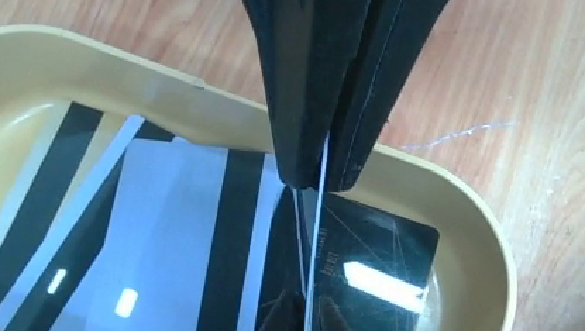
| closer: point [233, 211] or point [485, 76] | Point [233, 211] |
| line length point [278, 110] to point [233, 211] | 4.0 inches |
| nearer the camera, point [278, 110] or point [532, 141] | Point [278, 110] |
